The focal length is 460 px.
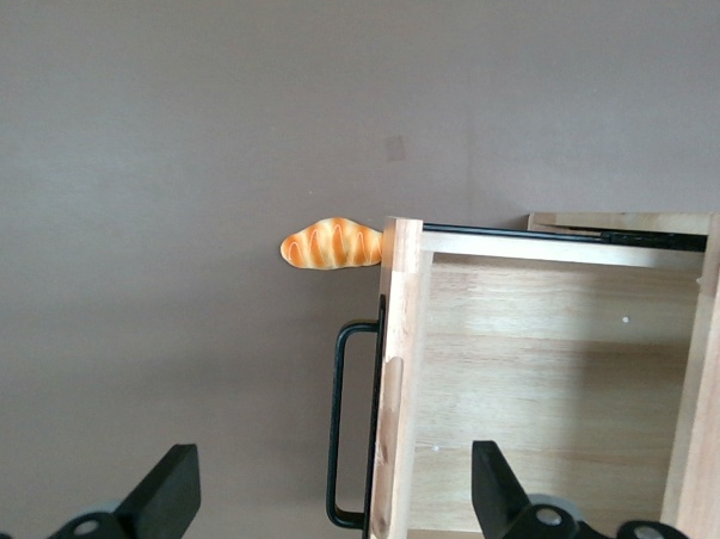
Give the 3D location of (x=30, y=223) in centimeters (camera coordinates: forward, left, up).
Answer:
(59.4, 42.0, 5.8)

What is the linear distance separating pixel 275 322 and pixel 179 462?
48.1 centimetres

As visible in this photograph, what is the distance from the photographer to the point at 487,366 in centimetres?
40.0

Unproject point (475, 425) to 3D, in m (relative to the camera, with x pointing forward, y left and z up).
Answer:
(0.406, -0.103, -0.139)

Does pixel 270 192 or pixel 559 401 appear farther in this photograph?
pixel 270 192

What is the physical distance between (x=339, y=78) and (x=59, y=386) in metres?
0.548

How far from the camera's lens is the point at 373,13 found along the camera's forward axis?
0.566 meters

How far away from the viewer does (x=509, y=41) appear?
1.869ft

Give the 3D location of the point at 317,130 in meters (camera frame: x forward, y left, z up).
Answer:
(0.582, 0.053, 0.173)

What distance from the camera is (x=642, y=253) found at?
1.056 ft

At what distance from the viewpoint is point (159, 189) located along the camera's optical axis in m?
0.589

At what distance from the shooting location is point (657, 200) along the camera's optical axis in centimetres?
59.4

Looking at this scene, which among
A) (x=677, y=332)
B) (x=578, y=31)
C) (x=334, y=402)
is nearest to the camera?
(x=334, y=402)

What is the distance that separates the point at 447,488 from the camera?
1.356 ft

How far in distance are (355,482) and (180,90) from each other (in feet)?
1.851

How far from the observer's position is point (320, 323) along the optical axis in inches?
24.03

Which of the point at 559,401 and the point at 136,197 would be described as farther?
the point at 136,197

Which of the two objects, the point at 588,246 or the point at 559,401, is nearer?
the point at 588,246

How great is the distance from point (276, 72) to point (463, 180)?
26.8cm

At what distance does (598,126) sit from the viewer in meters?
0.582

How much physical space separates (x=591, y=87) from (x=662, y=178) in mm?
149

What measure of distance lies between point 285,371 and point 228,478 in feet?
0.578

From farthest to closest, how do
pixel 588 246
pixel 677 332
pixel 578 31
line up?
pixel 578 31, pixel 677 332, pixel 588 246
